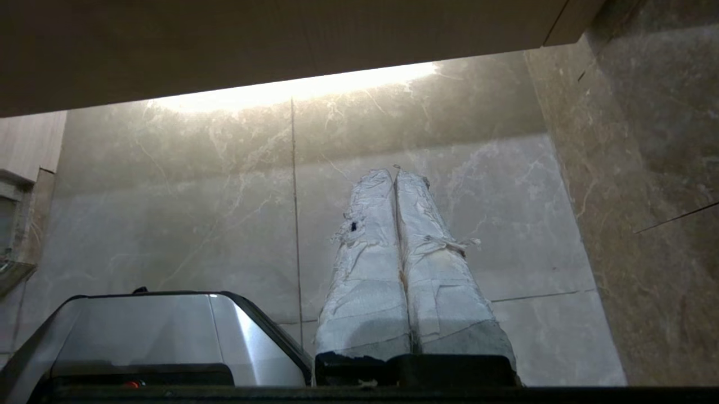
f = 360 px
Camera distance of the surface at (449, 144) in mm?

768 millimetres

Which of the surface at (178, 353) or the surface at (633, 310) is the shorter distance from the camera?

The surface at (178, 353)

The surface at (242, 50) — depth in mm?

540 millimetres

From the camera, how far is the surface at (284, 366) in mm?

454 millimetres

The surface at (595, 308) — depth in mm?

641 millimetres

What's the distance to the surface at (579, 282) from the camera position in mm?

654 millimetres

